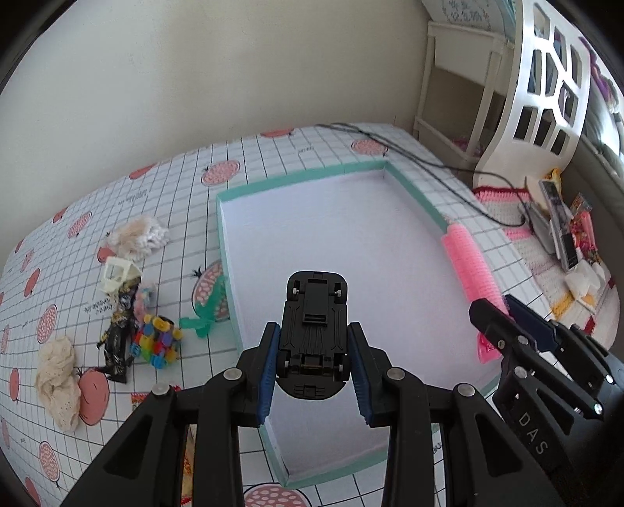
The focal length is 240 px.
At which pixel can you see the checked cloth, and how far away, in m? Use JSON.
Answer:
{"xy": [273, 156], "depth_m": 0.357}

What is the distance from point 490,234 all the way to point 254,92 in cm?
49.3

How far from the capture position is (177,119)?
37.3 cm

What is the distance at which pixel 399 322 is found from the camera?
19.5 centimetres

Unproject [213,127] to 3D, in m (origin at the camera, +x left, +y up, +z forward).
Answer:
(0.207, 0.301, 0.417)

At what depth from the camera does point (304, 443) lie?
0.141 metres

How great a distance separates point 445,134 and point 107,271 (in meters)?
0.773

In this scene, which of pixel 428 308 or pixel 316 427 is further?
pixel 428 308

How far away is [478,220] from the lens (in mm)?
274

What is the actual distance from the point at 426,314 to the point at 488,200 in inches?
10.30

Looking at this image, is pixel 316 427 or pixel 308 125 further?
pixel 308 125

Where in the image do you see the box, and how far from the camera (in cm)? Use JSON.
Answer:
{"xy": [300, 178], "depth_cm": 28.0}

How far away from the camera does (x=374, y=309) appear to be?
20.3 centimetres

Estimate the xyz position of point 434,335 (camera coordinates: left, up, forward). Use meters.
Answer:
(-0.109, -0.060, 0.186)

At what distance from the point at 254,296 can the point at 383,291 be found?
0.384 feet

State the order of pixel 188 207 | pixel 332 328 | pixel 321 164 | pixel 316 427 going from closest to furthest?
pixel 332 328 → pixel 316 427 → pixel 188 207 → pixel 321 164

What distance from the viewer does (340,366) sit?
101 millimetres

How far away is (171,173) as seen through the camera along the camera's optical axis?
352mm

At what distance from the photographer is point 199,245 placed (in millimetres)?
252
